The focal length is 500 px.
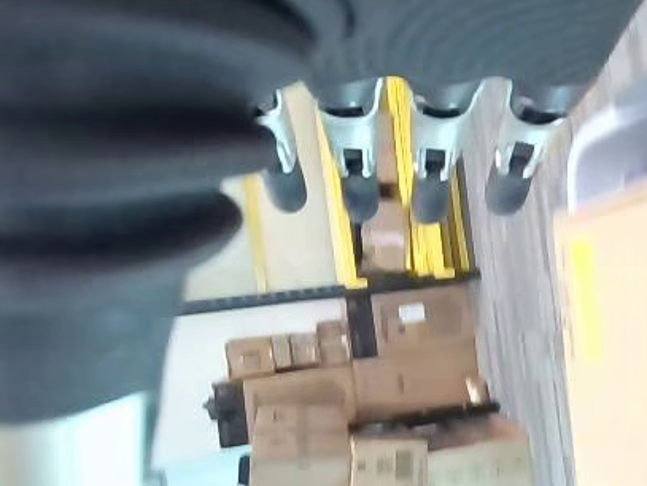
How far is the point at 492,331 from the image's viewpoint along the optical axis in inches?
73.59

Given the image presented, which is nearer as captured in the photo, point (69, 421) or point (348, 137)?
point (69, 421)

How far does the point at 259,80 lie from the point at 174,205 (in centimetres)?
1.9

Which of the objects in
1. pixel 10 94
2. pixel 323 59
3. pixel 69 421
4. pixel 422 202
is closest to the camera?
pixel 10 94

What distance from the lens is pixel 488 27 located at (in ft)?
0.295

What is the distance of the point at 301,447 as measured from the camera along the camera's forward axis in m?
1.585

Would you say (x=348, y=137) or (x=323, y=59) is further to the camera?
(x=348, y=137)

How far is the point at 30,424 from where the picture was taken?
0.076 m

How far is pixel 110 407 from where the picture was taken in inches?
3.19

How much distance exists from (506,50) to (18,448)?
0.349 ft

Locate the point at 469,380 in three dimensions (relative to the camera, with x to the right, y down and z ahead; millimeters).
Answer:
(578, 545, 1906)

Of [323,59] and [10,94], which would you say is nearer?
[10,94]

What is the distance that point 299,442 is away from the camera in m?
1.614

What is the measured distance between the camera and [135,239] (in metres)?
0.063

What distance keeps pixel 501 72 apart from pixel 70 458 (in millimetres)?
105

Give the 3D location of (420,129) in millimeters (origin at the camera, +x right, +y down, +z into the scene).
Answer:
(30, -35, 156)

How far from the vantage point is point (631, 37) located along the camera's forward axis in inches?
41.96

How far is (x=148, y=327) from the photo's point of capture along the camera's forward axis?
7.5 centimetres

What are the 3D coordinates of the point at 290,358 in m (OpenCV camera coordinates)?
(-0.136, 0.465, 2.004)

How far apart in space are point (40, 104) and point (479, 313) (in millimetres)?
2050

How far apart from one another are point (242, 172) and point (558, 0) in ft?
0.201

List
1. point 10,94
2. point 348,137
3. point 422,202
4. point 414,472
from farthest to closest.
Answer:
point 414,472 → point 422,202 → point 348,137 → point 10,94
